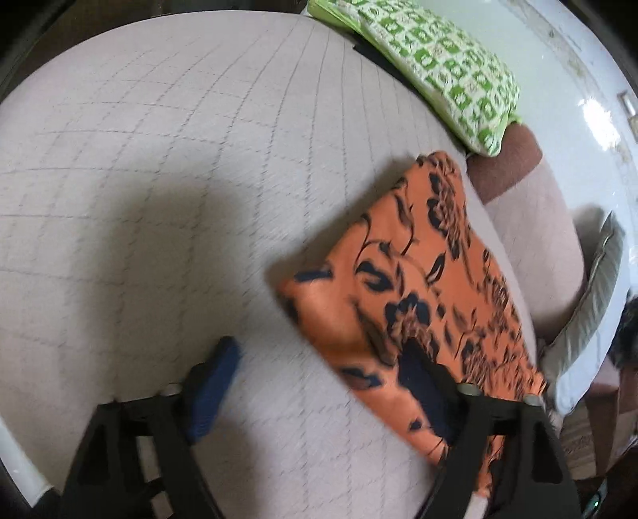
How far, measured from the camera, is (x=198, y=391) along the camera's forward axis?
70mm

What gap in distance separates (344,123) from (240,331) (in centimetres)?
23.9

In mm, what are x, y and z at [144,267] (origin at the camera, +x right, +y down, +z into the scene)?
(-94, -3, 107)

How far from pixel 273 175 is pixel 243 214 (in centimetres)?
4.2

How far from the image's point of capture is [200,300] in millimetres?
120

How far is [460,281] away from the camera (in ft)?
0.741

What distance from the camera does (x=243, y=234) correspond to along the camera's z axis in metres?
0.143

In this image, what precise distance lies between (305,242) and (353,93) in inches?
10.58

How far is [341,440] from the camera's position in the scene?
13.4 cm

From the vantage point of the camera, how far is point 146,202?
0.115 meters

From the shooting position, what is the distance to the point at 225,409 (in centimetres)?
10.8

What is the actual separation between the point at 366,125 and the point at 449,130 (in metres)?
0.346

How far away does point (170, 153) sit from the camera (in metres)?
0.131

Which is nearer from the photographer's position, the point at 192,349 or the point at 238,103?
the point at 192,349

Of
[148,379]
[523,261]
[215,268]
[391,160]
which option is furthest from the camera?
[523,261]

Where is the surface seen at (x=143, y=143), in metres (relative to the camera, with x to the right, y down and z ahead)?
(-0.124, -0.091, 0.122)

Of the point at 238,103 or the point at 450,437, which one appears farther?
the point at 238,103
